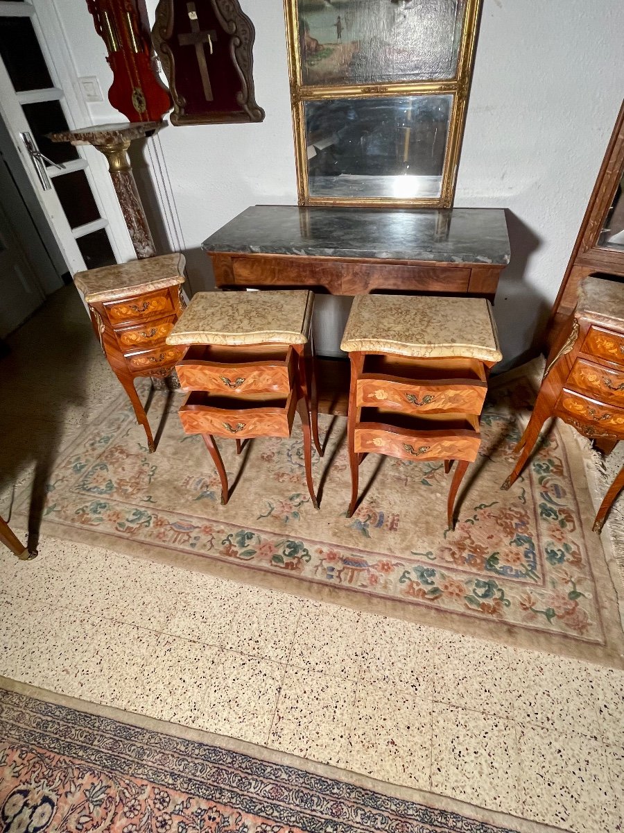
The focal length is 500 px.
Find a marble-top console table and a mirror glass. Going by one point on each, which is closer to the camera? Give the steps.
Marble-top console table: at (362, 250), depth ≈ 164.9 cm
Mirror glass: at (377, 146), depth ≈ 185.7 cm
Depths: 164.9 < 185.7
Answer: marble-top console table
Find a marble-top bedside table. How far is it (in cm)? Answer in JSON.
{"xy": [419, 380], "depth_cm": 142.7}
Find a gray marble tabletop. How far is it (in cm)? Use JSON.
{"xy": [367, 233], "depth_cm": 175.2}
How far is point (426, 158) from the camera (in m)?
1.84
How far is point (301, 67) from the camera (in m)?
1.78
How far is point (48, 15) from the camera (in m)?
1.91
